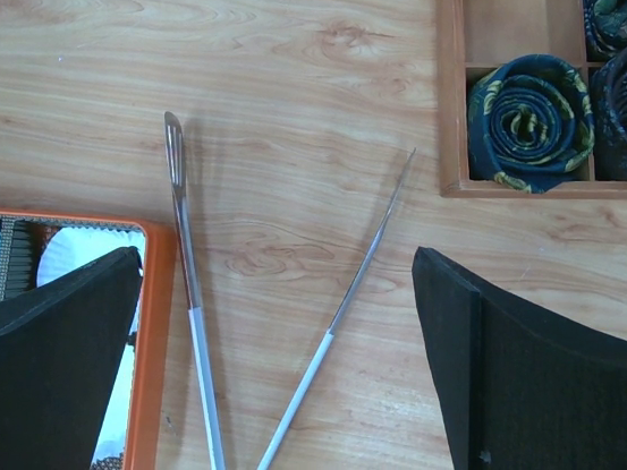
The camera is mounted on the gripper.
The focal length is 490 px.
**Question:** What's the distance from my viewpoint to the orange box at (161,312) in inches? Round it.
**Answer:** Somewhere near 14 inches.

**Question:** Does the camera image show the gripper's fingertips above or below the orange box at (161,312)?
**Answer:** In the camera image, the gripper's fingertips are above the orange box at (161,312).

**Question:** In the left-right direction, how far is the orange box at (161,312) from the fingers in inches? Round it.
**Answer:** Probably 4 inches left.

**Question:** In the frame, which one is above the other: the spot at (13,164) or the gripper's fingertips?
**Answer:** In the frame, the spot at (13,164) is above the gripper's fingertips.

